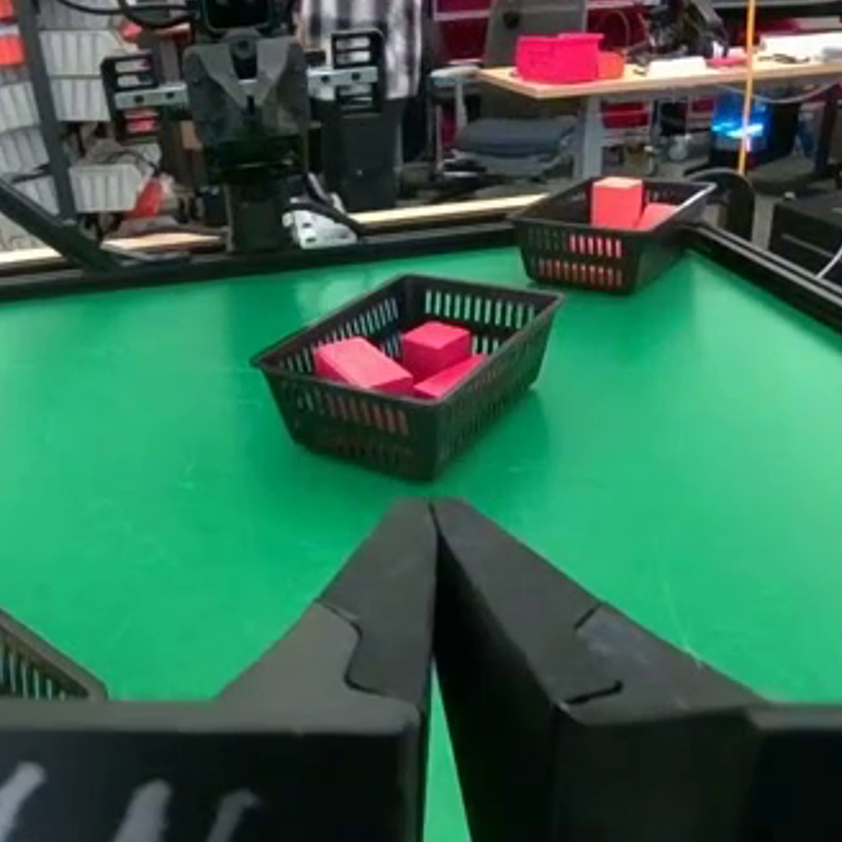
Question: For a 400 millimetres opening, is the small black tray seen at (401, 435) narrow enough? Answer yes or no.
Answer: yes

Question: So how far away from us is the red block seen at (355, 365) in this picture? A rough figure will do. Don't use digits.
Answer: four hundred twenty-two millimetres

Question: i need the depth for the small black tray seen at (401, 435)
A rough figure will do. Don't use digits.
Answer: three hundred ninety-one millimetres

